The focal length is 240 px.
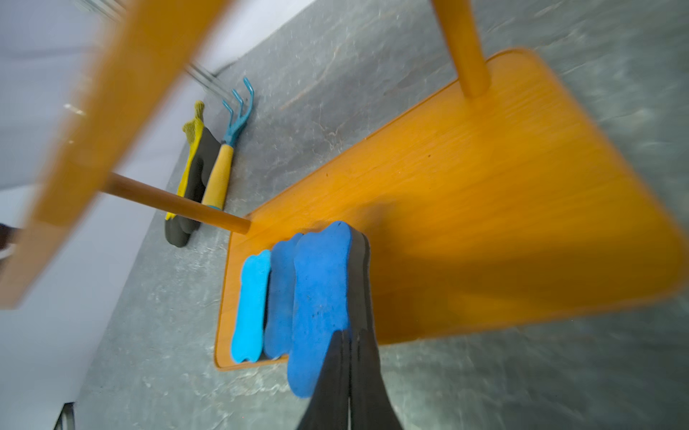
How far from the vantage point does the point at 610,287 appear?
3.68 inches

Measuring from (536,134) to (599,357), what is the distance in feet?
0.314

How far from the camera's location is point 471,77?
13.9cm

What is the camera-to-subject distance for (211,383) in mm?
224

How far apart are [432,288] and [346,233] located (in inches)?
2.20

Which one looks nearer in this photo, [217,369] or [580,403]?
[580,403]

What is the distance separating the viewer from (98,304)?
48.0 cm

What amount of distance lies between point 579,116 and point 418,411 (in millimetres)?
156

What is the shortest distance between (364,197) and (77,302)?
2.051 feet

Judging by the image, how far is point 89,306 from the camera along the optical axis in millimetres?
473

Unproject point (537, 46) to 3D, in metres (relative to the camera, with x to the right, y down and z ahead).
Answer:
(0.114, -0.090, 0.143)

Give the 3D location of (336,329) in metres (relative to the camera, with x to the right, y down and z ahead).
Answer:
(-0.004, 0.044, 0.096)

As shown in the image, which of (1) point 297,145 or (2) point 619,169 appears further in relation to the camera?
(1) point 297,145

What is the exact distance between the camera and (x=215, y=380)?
222 millimetres

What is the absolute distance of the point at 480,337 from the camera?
0.114m

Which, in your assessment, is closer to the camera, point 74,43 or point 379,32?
point 379,32

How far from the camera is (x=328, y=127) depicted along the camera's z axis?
0.801ft
